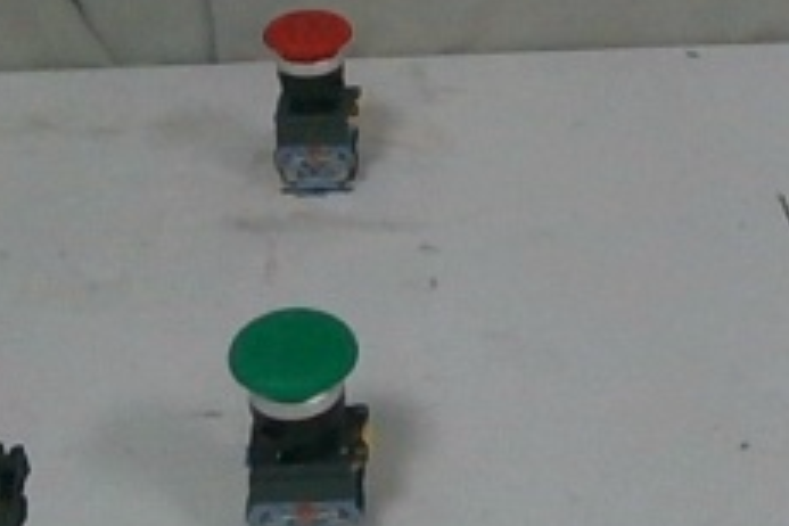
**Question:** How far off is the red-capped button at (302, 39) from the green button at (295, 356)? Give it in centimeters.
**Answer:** 21.2 cm

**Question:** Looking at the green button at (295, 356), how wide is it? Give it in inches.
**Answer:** 1.4 in

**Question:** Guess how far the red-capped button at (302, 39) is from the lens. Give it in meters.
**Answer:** 0.578 m

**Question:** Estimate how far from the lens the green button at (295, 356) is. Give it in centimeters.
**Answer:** 39.4 cm

